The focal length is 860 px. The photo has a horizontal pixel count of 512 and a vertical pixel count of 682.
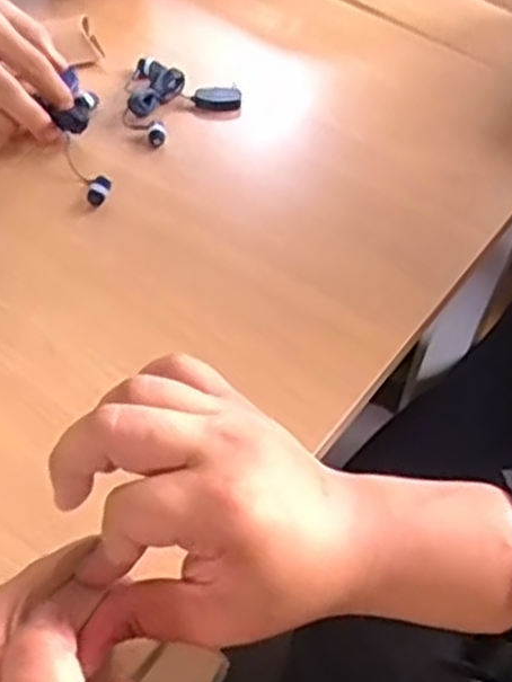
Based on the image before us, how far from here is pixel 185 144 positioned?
0.610 meters

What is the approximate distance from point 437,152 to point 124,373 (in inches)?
11.26

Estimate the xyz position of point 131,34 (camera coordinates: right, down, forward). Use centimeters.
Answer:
(-10.0, -24.8, 69.5)

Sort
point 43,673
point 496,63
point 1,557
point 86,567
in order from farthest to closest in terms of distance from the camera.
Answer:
point 496,63 > point 1,557 > point 86,567 > point 43,673

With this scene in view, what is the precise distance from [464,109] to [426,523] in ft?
1.313

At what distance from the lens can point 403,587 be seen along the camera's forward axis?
33.7 centimetres

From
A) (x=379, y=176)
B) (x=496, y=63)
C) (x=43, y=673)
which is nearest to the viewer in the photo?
(x=43, y=673)

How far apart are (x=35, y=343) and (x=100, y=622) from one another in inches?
8.22

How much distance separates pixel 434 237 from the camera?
559 mm

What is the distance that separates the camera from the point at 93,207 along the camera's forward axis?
565 millimetres

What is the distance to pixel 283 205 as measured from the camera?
58.1 cm

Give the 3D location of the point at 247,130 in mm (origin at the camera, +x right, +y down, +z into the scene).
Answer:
(-6, -154, 626)

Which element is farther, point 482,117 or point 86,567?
point 482,117

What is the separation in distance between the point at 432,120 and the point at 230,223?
192 mm

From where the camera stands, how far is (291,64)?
2.262 ft

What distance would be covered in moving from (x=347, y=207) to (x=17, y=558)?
30.9cm

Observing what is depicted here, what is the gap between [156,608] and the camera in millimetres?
325

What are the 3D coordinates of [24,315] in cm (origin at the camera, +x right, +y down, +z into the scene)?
(-13.3, -1.5, 50.5)

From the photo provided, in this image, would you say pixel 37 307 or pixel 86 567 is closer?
pixel 86 567

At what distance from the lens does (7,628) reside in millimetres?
304

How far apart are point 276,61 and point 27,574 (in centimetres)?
49.2

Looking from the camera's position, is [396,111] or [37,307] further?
[396,111]

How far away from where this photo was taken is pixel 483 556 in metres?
0.343
